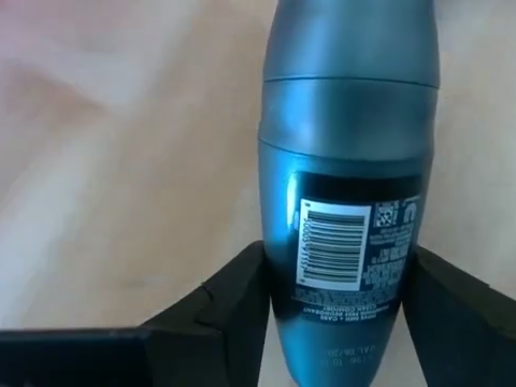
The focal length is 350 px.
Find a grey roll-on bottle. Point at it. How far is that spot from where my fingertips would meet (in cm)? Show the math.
Where the fingertips would meet: at (334, 257), depth ≈ 11.0 cm
Grey roll-on bottle: at (347, 171), depth ≈ 7.3 cm
Ahead = object depth − fingertip depth = 7.3 − 11.0 = -3.7 cm
Right of the fingertips ≈ -0.1 cm
Down from the fingertips ≈ -2.4 cm
Straight-line distance = √(ahead² + right² + down²) = √((-3.7)² + (-0.1)² + (-2.4)²) = 4.4 cm
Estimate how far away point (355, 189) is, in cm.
7.4
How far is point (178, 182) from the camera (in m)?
0.111
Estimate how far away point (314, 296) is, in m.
0.084
